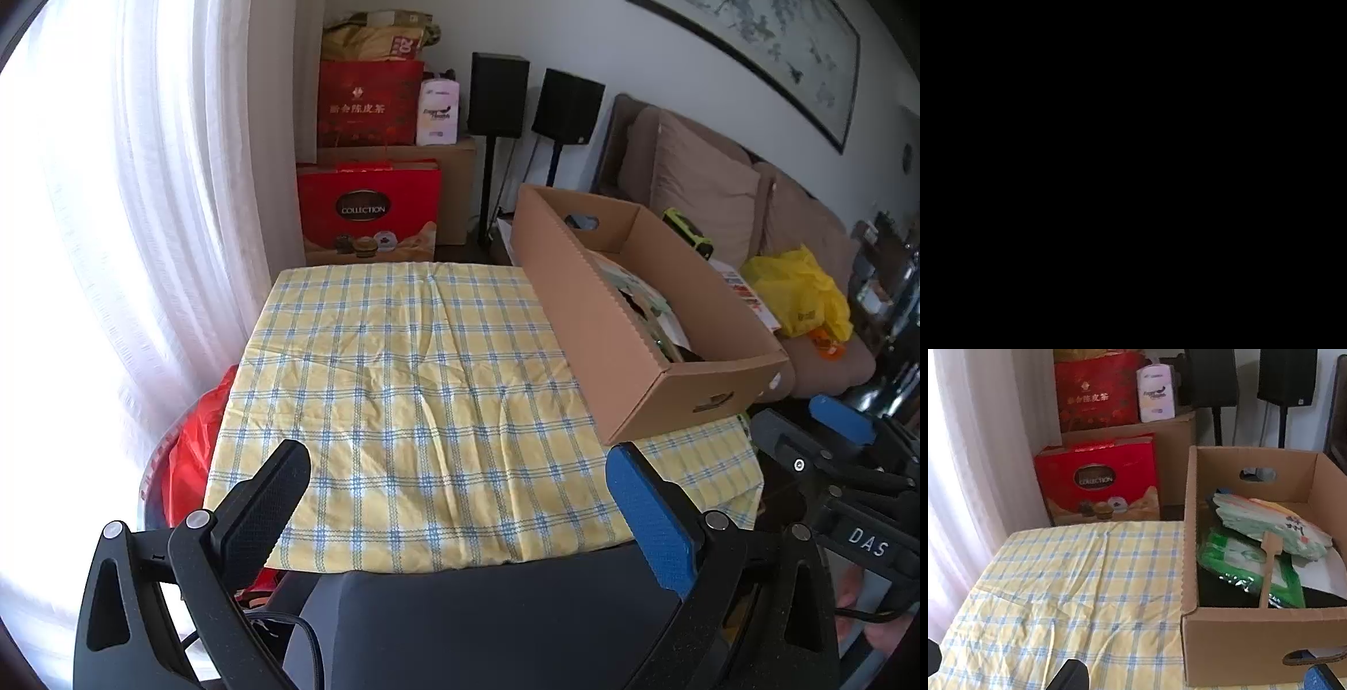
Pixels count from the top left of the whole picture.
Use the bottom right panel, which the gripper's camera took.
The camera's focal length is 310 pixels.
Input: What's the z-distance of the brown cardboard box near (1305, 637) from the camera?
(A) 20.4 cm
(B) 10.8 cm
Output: A
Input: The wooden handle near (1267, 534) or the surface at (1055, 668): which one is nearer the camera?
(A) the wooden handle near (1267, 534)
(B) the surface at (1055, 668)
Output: B
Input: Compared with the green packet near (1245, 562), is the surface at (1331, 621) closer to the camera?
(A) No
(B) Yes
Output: B
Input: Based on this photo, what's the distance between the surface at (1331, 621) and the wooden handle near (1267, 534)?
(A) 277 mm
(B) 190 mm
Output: B
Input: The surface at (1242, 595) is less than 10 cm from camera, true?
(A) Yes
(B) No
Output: B
